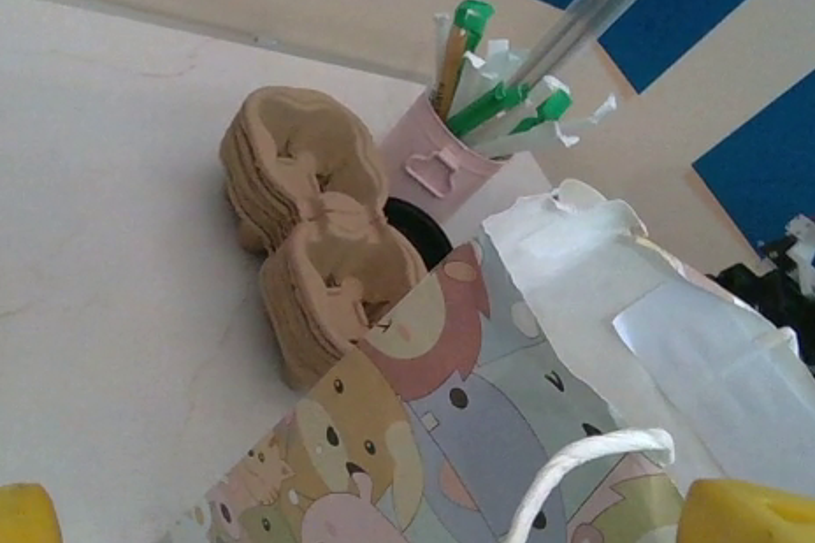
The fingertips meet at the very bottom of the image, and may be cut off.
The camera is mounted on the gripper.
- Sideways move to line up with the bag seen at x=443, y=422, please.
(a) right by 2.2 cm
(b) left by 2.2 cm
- (a)
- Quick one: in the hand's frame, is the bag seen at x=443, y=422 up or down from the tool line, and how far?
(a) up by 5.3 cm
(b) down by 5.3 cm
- (b)
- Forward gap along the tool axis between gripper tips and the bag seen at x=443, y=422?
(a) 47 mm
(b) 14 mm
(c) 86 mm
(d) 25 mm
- (c)
